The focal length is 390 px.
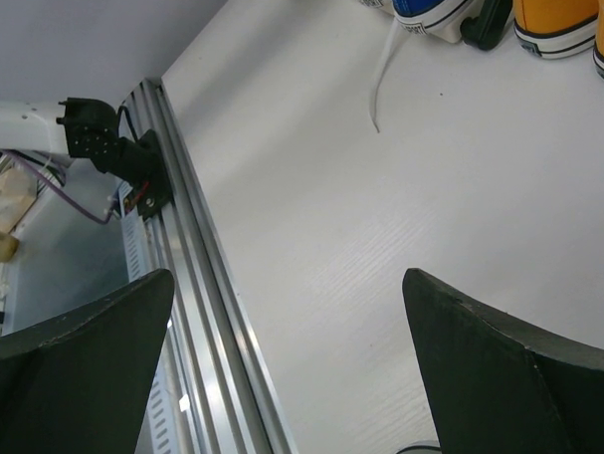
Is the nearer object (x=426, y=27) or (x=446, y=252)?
(x=446, y=252)

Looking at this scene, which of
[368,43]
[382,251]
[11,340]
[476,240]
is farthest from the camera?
[368,43]

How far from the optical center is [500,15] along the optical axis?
1.119 feet

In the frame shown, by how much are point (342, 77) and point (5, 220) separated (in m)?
0.928

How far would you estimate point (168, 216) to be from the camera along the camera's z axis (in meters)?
0.574

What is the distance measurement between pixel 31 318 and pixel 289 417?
2.055ft

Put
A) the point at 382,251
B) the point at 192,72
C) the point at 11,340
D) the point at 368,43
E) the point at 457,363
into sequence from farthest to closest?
the point at 192,72 → the point at 368,43 → the point at 382,251 → the point at 457,363 → the point at 11,340

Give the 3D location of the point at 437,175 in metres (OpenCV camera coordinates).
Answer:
(0.119, -0.045, 0.345)

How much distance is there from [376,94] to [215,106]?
0.297 metres

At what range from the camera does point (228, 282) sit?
45.0 centimetres

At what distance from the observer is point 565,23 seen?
0.952ft

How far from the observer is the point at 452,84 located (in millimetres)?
372

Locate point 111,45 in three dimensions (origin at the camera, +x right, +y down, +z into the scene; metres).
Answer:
(-0.383, -0.366, 0.773)

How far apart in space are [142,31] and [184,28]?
83 millimetres

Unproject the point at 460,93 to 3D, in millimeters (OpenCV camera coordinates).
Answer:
(147, -125, 363)

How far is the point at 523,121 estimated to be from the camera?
318 millimetres

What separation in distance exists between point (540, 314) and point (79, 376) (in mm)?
276

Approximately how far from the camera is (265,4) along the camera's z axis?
65.2 centimetres

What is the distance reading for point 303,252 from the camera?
40.1cm

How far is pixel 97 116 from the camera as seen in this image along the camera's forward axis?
1.790 feet

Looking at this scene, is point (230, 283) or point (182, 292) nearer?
point (230, 283)

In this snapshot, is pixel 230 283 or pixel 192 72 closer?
pixel 230 283

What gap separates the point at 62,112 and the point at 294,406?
19.20 inches
